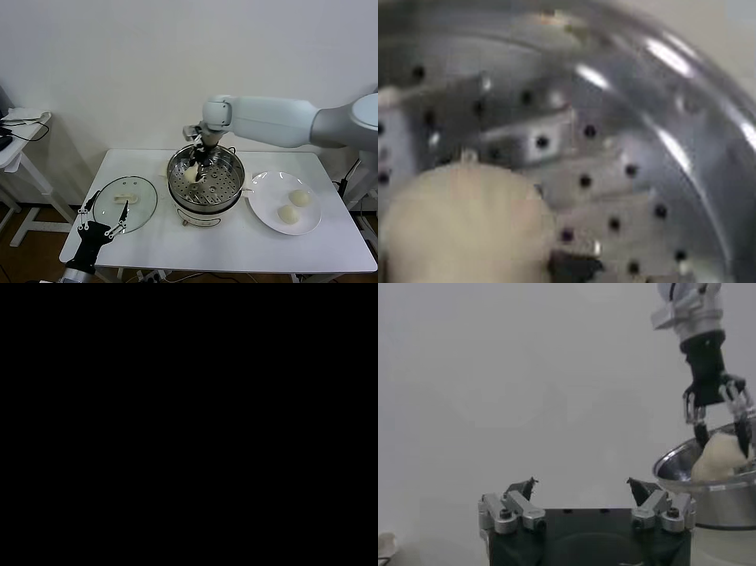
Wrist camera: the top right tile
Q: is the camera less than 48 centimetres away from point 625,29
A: Yes.
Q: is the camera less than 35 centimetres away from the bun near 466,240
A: Yes.
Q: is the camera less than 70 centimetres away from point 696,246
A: Yes.
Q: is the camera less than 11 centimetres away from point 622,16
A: No.
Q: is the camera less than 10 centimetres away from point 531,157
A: No.
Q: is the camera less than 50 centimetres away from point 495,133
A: Yes.
